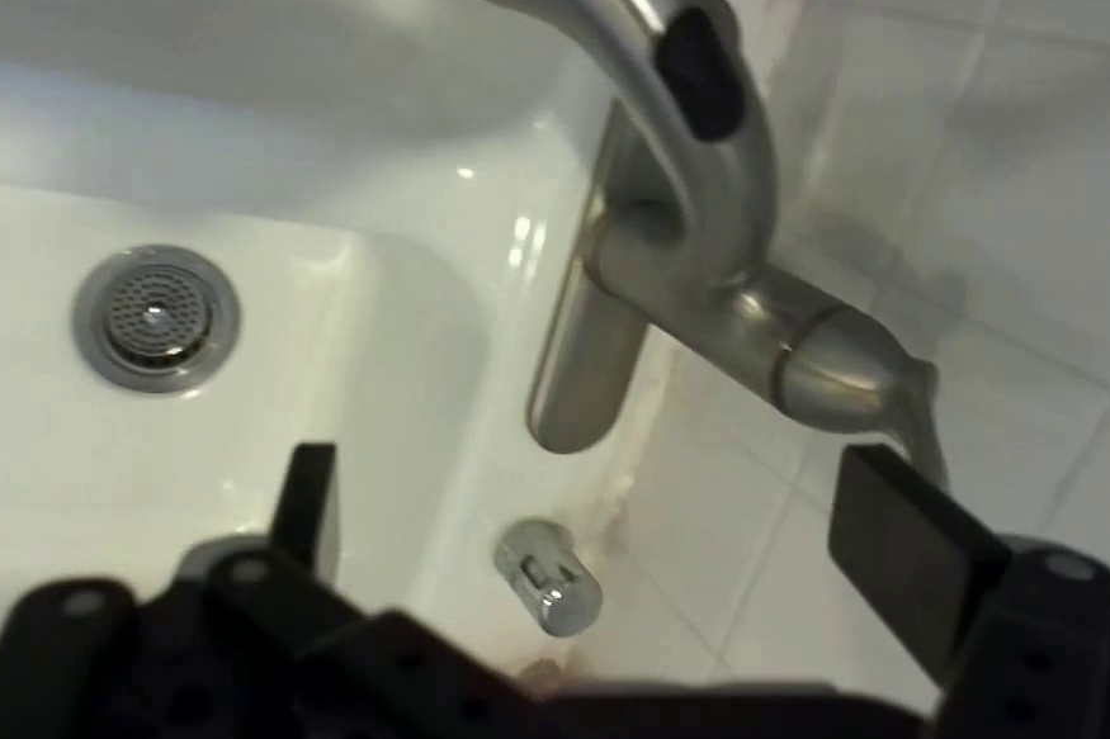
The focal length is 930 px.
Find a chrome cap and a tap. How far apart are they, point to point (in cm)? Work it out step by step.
Chrome cap: at (551, 579), depth ≈ 53.4 cm
Tap: at (738, 213), depth ≈ 30.6 cm
Difference in the image plane ≈ 17.4 cm
Depth difference = 53.4 - 30.6 = 22.8 cm
Distance = sqrt(difference in the image plane^2 + depth difference^2) = sqrt(17.4^2 + 22.8^2) = 28.7 cm
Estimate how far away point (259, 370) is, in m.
0.702
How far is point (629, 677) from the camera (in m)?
0.580
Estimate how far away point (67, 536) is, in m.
0.713
